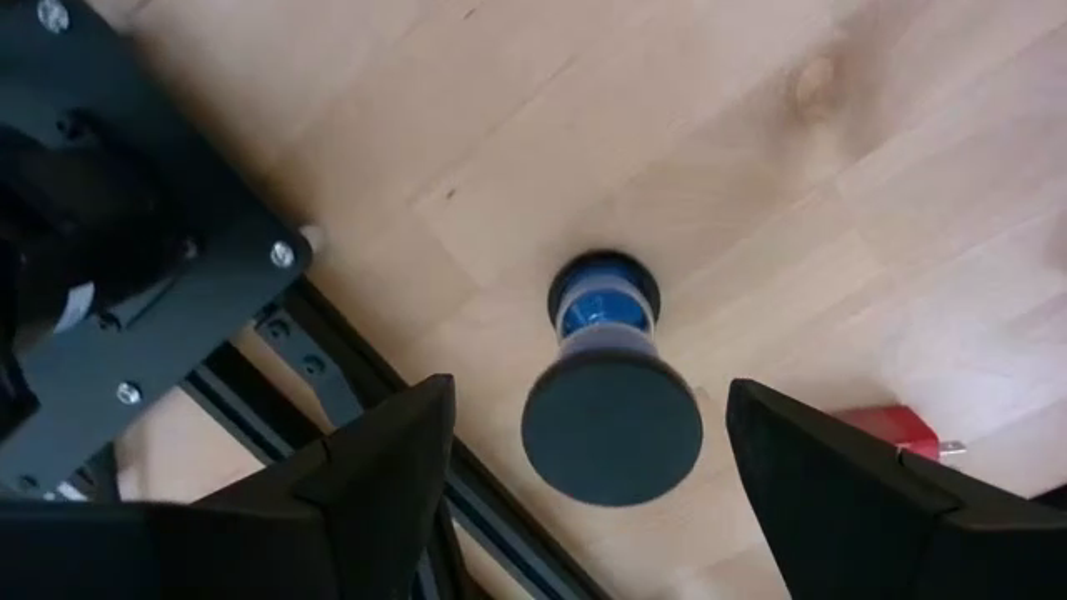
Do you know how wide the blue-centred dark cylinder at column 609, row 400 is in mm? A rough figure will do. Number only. 35
